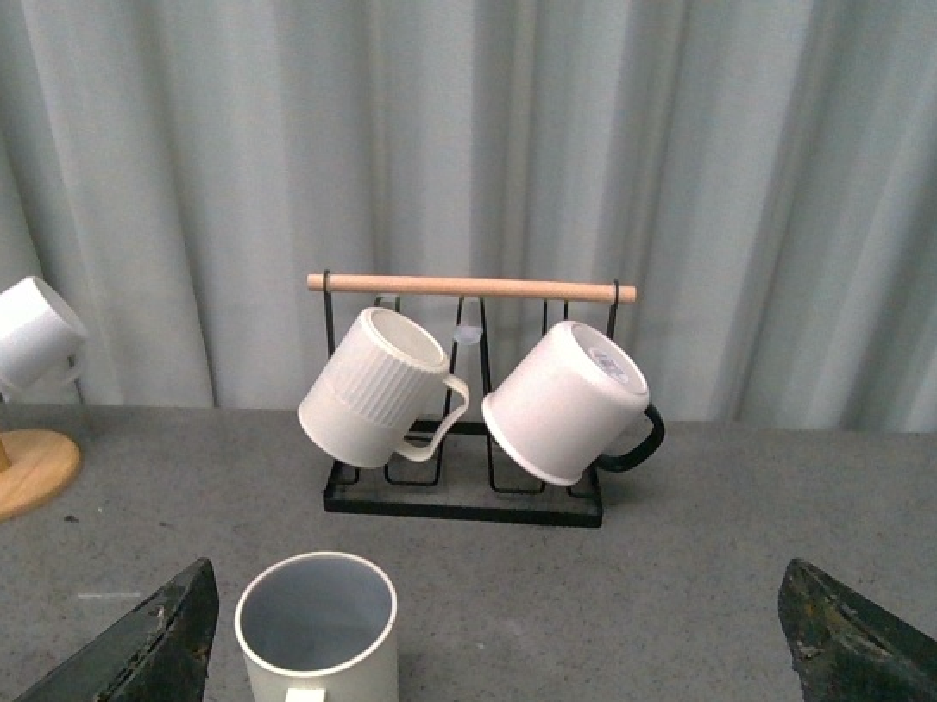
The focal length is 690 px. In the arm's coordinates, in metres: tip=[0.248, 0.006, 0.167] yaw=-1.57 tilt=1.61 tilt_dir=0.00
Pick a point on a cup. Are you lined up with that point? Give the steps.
Cup: pixel (316, 613)
Spot straight below the gripper: below the image
Offset right in the image ~ -0.078 m
Offset up in the image ~ 0.220 m
Image right, in the arm's axes = (cos(yaw), sin(yaw)) = (cos(-1.57), sin(-1.57)) = (0.001, -1.000)
Image up, in the arm's axes = (-sin(yaw), cos(yaw)) = (1.000, 0.001)
Move = offset right * image right + offset up * image up = -0.078 * (0.001, -1.000) + 0.220 * (1.000, 0.001) = (0.220, 0.078) m
Goal = tip + move = (0.248, 0.006) + (0.220, 0.078) = (0.468, 0.084) m
Distance to move = sqrt(0.220**2 + 0.078**2) = 0.233 m
Lined up (within 0.02 m)? 0.233 >= 0.02, so no
